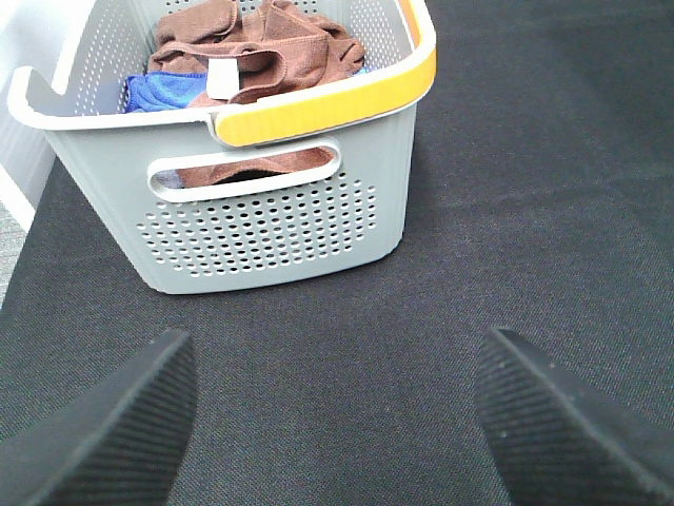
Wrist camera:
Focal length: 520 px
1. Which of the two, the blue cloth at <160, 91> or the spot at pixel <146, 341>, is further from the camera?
blue cloth at <160, 91>
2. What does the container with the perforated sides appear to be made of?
Plastic
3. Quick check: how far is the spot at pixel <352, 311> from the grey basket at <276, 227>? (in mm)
98
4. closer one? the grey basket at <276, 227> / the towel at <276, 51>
grey basket
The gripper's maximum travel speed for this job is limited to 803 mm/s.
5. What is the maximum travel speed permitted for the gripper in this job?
The maximum permitted travel speed is 803 mm/s.
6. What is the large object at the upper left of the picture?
A laundry basket
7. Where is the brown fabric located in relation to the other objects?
Inside the basket
